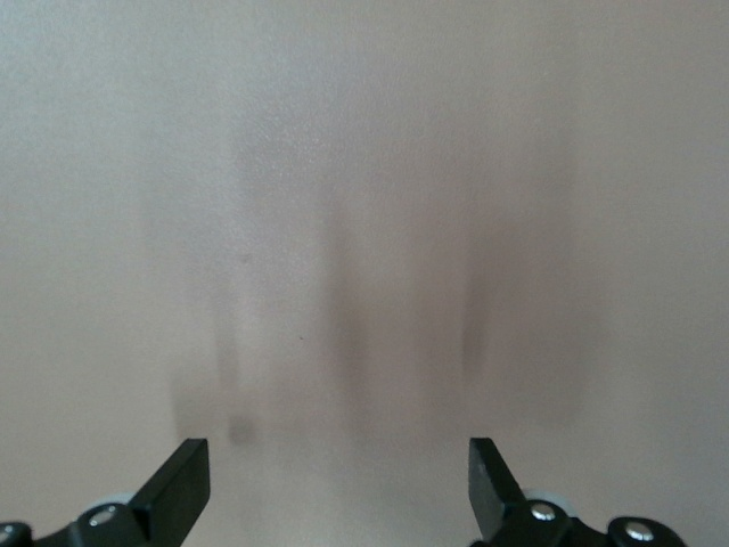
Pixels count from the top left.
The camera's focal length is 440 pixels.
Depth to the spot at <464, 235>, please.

16.2 centimetres

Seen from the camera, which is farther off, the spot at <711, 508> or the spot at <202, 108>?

the spot at <711, 508>

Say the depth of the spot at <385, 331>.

16.8 centimetres

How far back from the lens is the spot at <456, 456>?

17.7 centimetres

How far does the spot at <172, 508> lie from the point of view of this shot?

12.4 centimetres

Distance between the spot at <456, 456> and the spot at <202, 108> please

16.4 centimetres

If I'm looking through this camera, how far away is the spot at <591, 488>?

17.9 centimetres

